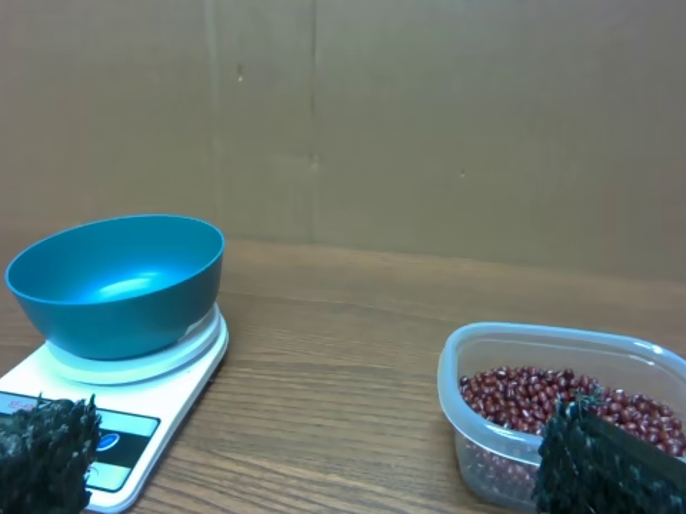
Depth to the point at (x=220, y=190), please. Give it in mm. 651 mm.
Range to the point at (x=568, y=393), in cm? 31.4 cm.
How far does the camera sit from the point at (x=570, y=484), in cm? 8.8 cm.
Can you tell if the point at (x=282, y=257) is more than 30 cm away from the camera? Yes.
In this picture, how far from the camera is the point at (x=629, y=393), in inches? 12.8 in.
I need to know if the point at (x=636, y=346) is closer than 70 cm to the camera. Yes.
